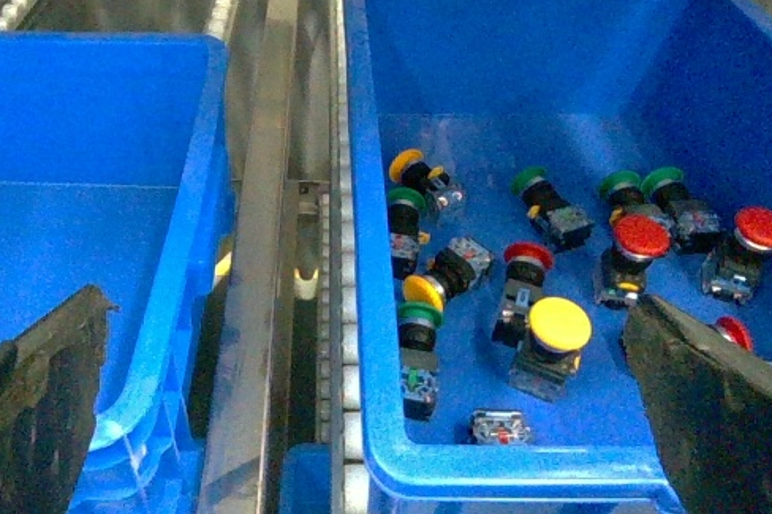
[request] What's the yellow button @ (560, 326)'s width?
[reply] 4.1cm.
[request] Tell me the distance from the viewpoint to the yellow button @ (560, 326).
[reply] 41.8cm.
